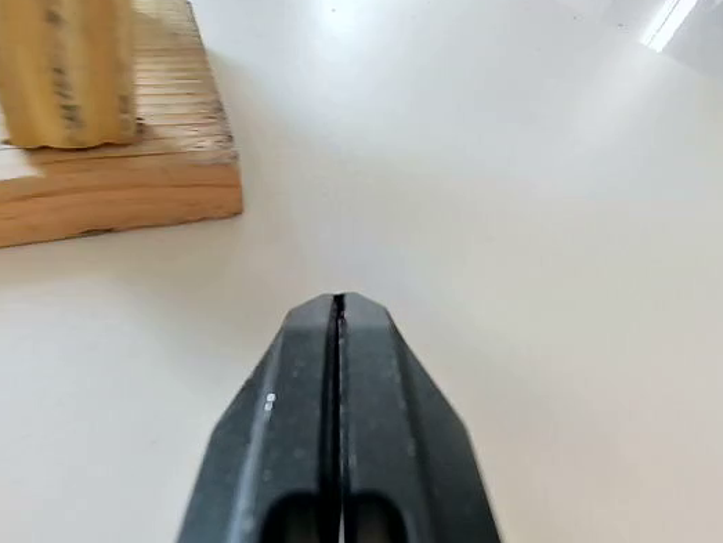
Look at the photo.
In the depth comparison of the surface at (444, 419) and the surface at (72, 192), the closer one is the surface at (444, 419).
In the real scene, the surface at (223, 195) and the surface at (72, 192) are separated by 4.5 cm, point to point.
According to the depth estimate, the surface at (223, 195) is 14.9 cm from the camera.
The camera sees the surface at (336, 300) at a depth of 9.5 cm.
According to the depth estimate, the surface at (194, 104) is 15.9 cm from the camera.
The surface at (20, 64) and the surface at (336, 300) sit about 11.3 cm from each other.
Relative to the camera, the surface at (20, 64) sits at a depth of 11.6 cm.
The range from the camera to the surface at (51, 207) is 13.1 cm.
